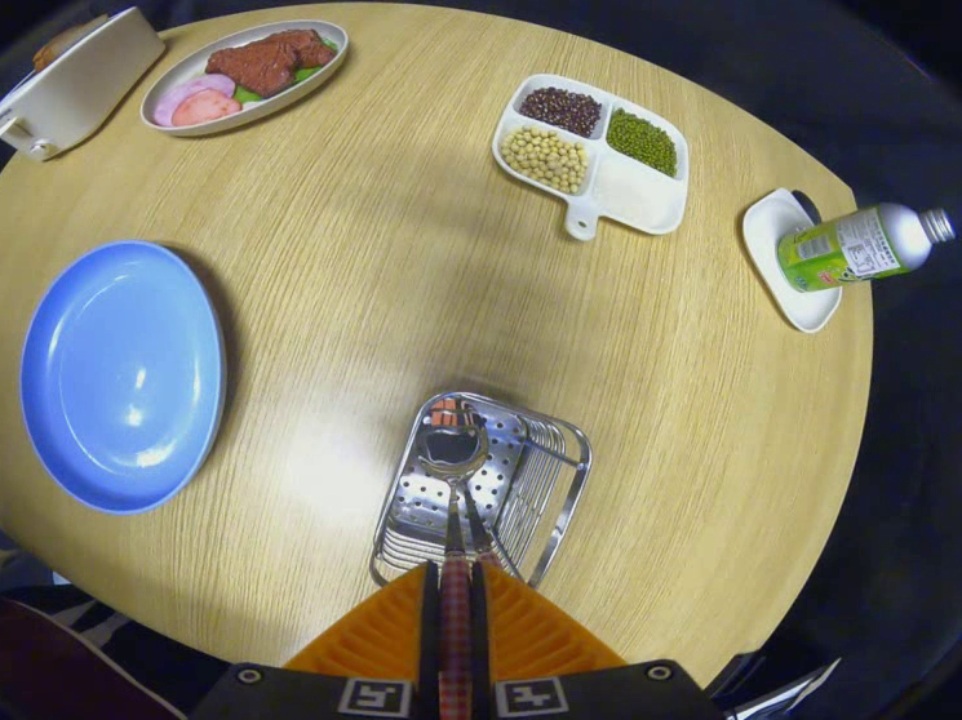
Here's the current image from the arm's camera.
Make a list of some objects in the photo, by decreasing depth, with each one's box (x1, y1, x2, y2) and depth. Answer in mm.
1. small white dish: [742, 188, 842, 333]; 283 mm
2. white divided tray: [491, 74, 688, 241]; 262 mm
3. metal wire rack: [369, 392, 591, 587]; 262 mm
4. blue oval plate: [21, 241, 225, 514]; 235 mm

